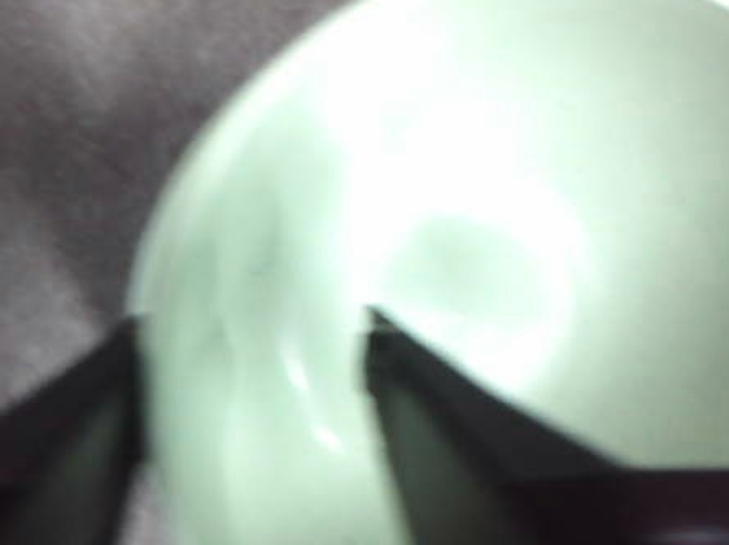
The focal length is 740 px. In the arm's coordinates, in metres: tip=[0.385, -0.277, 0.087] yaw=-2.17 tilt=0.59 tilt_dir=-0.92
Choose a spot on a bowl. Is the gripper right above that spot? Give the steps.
Bowl: pixel (495, 264)
Spot straight below the gripper: (234, 331)
Error right in the image ≈ 0.078 m
Error up in the image ≈ 0.017 m
Image right, in the arm's axes = (cos(yaw), sin(yaw)) = (cos(-2.17), sin(-2.17)) = (-0.564, -0.826)
Image up, in the arm's axes = (-sin(yaw), cos(yaw)) = (0.826, -0.564)
Move = error right × image right + error up × image up = 0.078 × (-0.564, -0.826) + 0.017 × (0.826, -0.564) = (-0.030, -0.074) m
Goal = tip + move = (0.385, -0.277) + (-0.030, -0.074) = (0.355, -0.351) m
Distance to move = √((-0.030)² + (-0.074)²) = 0.080 m
Lined up (within 0.02 m)? 0.080 ≥ 0.02, so no
